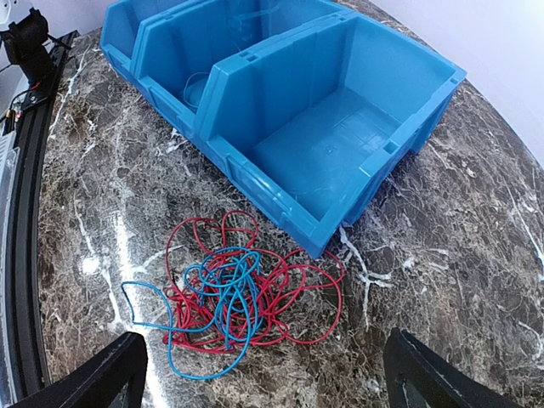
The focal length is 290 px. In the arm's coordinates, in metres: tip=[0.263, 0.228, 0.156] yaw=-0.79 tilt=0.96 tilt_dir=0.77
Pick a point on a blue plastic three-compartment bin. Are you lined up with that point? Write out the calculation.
Blue plastic three-compartment bin: at (304, 98)
Going straight down, the gripper lands at: (264, 354)
Offset right in the picture ≈ 0.049 m
Offset up in the picture ≈ 0.268 m
Picture right, in the arm's axes = (cos(yaw), sin(yaw)) = (cos(-0.79), sin(-0.79)) = (0.704, -0.710)
Picture up, in the arm's axes = (-sin(yaw), cos(yaw)) = (0.710, 0.704)
Move = offset right × picture right + offset up × picture up = 0.049 × (0.704, -0.710) + 0.268 × (0.710, 0.704) = (0.225, 0.154) m
Goal = tip + move = (0.263, 0.228) + (0.225, 0.154) = (0.488, 0.382) m
Length of the move = √(0.225² + 0.154²) = 0.273 m
Lined up (within 0.02 m)? 0.273 ≥ 0.02, so no
